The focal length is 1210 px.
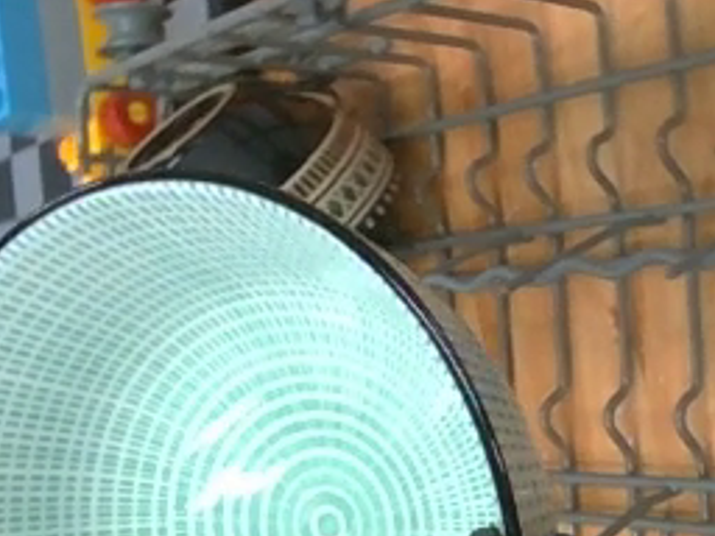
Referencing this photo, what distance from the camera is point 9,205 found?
2.376 feet

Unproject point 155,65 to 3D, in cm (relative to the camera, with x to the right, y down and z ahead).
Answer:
(-6.9, -7.0, 45.0)

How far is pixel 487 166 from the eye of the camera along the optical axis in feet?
1.441

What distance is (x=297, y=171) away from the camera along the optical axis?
1.360 ft

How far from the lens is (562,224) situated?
0.396 m

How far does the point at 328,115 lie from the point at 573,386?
12.9 centimetres

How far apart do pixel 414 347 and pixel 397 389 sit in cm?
1.0

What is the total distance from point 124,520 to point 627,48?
25.2cm

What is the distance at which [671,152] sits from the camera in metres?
0.373

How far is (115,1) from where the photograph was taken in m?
0.581

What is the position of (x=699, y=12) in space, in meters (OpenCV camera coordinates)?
(0.104, -0.077, 0.363)

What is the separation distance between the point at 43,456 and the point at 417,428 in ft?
0.212

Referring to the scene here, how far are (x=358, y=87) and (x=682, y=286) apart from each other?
0.178 m

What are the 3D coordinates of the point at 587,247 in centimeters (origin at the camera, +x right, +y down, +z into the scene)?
(7.7, -0.7, 39.8)

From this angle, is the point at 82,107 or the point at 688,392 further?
the point at 82,107

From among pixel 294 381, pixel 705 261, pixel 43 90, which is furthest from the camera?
pixel 43 90

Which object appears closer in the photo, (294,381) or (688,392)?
(294,381)

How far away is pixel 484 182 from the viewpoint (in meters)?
0.441

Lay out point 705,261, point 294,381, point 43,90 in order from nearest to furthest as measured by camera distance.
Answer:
point 294,381 → point 705,261 → point 43,90

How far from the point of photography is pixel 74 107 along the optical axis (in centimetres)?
56.9

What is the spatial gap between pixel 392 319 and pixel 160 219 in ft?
0.118

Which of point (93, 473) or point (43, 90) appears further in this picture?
point (43, 90)

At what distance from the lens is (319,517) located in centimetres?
18.2
